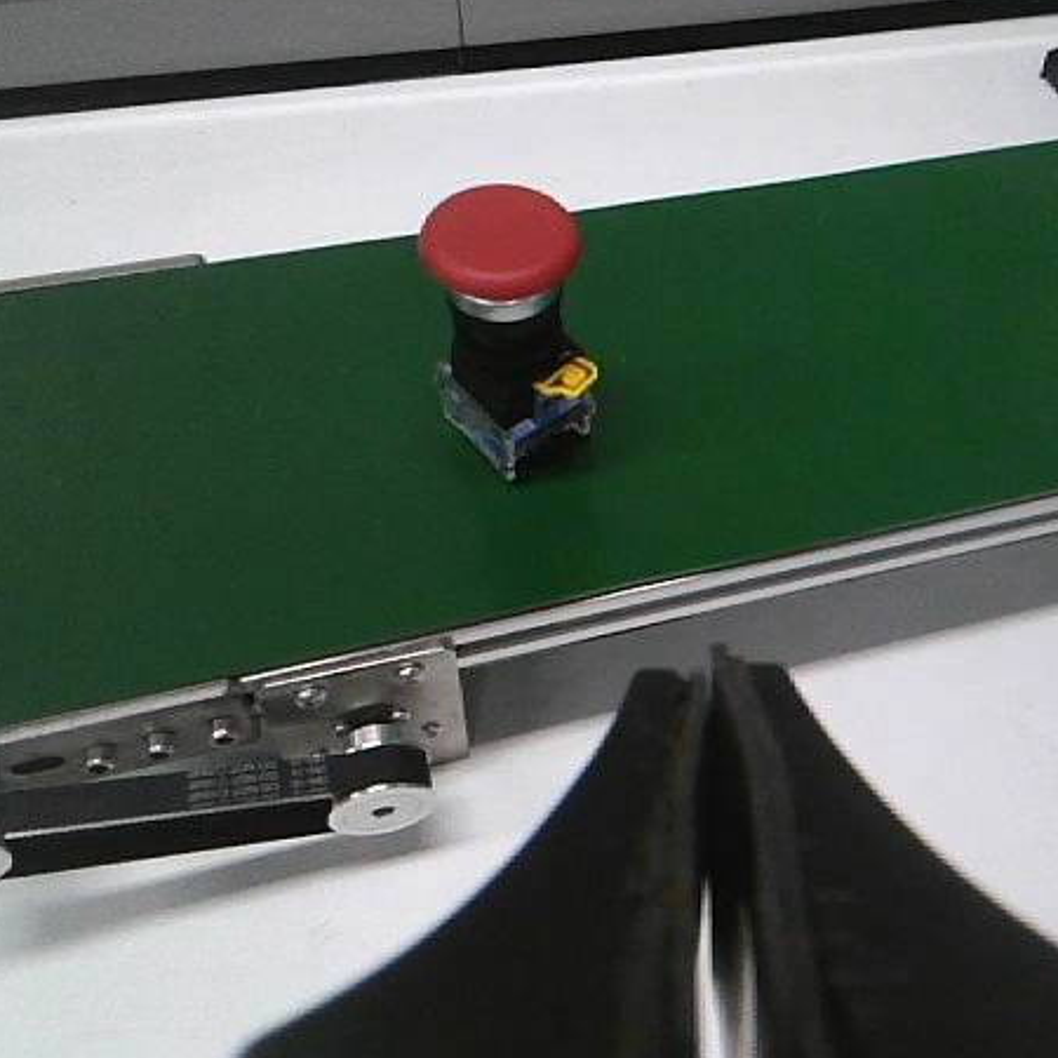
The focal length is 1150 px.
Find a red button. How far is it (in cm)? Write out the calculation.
Pixel: (499, 243)
Opposite edges: (419, 242), (579, 242)
Size in the image = 579 − 419 = 160 px
Physical size ≈ 3.7 cm
Depth = focal length × physical size / size in the image = 1150 × 3.7 / 160 = 26.6 cm
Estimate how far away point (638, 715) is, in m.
0.108
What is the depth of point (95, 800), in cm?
27.2
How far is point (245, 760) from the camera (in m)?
0.304
